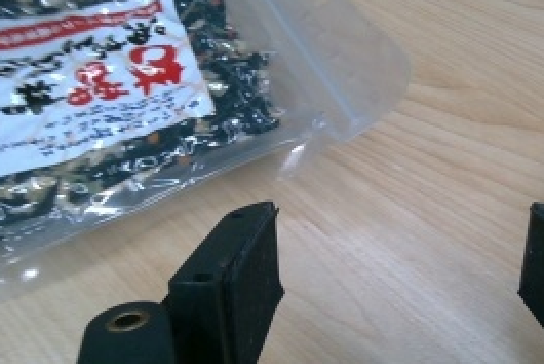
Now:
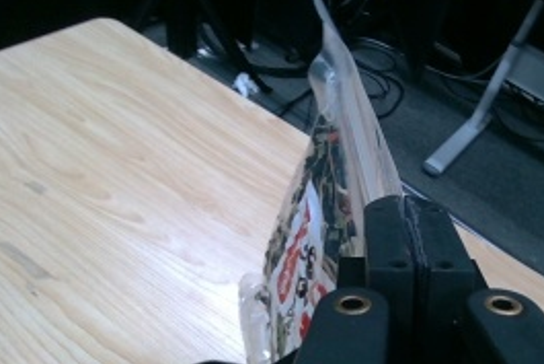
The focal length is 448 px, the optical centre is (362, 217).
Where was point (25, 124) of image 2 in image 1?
out of view
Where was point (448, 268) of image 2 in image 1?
on the gripper
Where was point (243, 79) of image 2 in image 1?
out of view
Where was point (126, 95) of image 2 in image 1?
out of view
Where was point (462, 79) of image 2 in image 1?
out of view
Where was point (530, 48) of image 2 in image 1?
out of view
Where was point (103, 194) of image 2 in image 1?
out of view
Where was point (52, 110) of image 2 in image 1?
out of view
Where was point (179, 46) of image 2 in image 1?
out of view
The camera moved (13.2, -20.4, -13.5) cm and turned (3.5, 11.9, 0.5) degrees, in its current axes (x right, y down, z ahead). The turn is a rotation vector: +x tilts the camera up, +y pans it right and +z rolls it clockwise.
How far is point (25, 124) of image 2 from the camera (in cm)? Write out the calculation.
Same point in image 1: out of view, so can't triangulate
Depth ≈ 50.8 cm
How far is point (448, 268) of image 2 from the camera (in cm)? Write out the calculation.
Same point in image 1: it moves with the camera, so can't triangulate
Depth ≈ 8.2 cm
